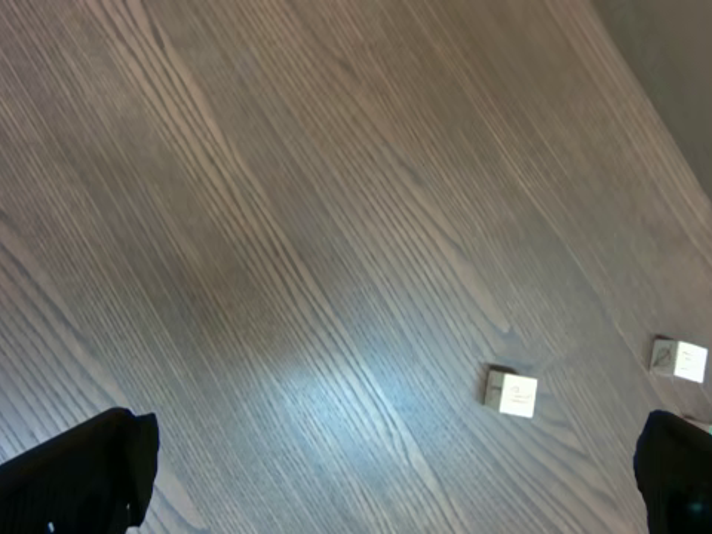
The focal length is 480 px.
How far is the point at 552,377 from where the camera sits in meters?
0.418

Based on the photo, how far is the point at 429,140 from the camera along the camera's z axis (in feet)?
1.391

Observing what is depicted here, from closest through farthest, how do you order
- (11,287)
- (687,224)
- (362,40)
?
(11,287), (362,40), (687,224)

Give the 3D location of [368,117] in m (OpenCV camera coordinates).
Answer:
(0.012, -0.129, 0.416)

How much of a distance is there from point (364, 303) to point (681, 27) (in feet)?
1.284

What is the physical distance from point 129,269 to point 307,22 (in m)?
0.252

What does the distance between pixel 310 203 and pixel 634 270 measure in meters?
0.311

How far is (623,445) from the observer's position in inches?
16.66

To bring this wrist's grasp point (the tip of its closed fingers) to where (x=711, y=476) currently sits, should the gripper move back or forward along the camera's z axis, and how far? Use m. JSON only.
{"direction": "back", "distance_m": 0.025}

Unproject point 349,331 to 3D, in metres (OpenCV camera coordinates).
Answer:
(-0.005, 0.052, 0.392)

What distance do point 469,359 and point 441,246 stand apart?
99 mm

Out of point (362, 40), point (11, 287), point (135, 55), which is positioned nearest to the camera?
point (11, 287)

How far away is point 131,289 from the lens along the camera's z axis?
14.45 inches

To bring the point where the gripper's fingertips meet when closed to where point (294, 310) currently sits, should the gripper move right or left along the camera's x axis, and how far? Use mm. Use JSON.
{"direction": "left", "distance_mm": 52}

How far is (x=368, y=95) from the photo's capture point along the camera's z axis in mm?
419

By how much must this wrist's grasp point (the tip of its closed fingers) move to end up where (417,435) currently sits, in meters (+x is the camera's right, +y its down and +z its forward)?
(0.047, 0.104, 0.297)

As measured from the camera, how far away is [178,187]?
38.2cm

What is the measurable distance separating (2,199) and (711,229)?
0.627 metres

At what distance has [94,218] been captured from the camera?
0.368 metres

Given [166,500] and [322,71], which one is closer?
[166,500]

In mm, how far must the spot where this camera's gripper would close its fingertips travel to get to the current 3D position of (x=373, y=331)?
301

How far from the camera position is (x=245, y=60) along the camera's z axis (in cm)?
40.3

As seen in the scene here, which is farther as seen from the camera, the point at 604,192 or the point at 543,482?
the point at 604,192

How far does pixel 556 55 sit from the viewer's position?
458mm

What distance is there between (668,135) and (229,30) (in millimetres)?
433

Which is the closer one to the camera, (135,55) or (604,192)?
(135,55)

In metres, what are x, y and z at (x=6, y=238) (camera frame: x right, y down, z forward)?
(-0.251, -0.021, 0.357)
